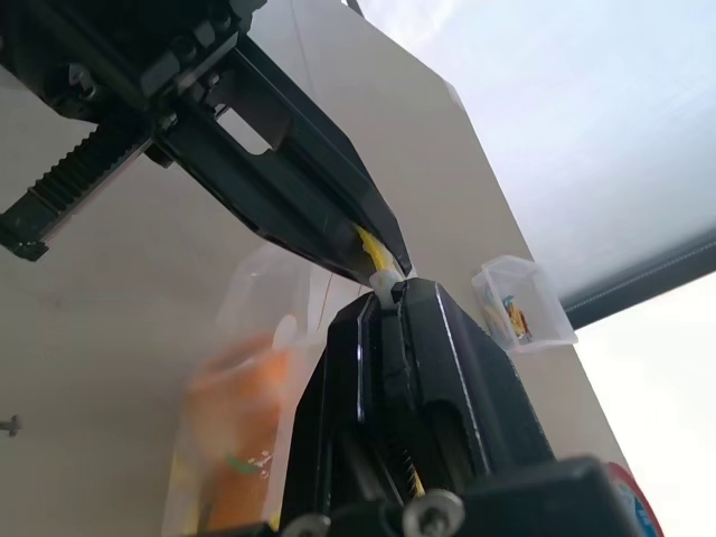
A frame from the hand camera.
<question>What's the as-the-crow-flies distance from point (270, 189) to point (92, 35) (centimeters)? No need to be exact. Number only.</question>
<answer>5</answer>
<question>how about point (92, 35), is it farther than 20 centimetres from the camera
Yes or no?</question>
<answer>No</answer>
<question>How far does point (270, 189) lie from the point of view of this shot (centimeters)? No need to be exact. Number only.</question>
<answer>11</answer>
